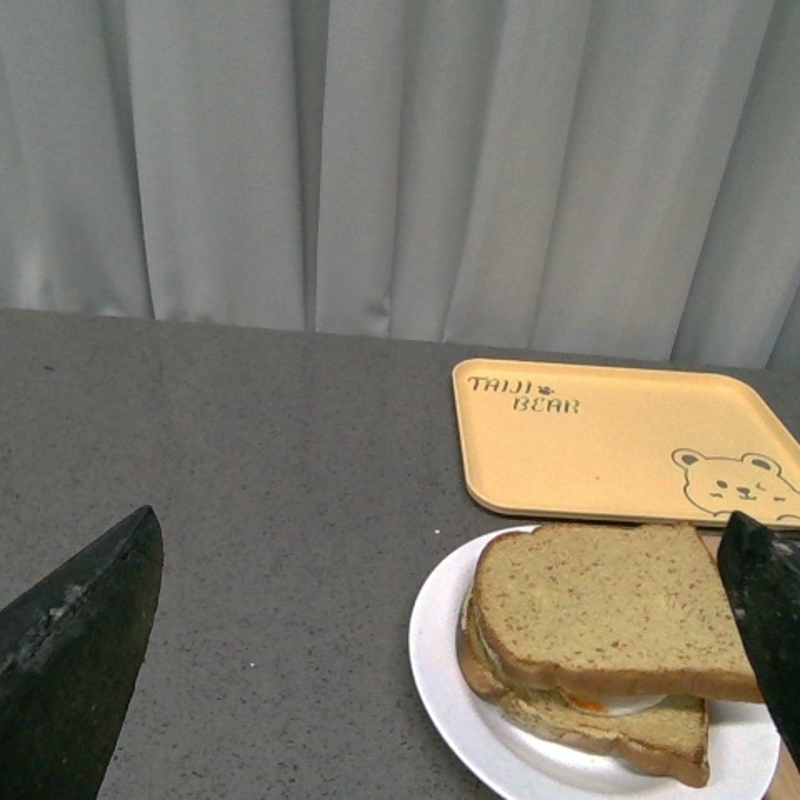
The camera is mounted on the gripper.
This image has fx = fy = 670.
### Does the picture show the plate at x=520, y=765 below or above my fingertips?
The plate at x=520, y=765 appears below the fingertips in the picture.

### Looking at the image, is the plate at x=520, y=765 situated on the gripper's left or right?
Right for the plate at x=520, y=765.

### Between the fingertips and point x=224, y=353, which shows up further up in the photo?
Point x=224, y=353 is further up in the photo.

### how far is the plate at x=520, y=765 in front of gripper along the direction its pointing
Still 5 inches.

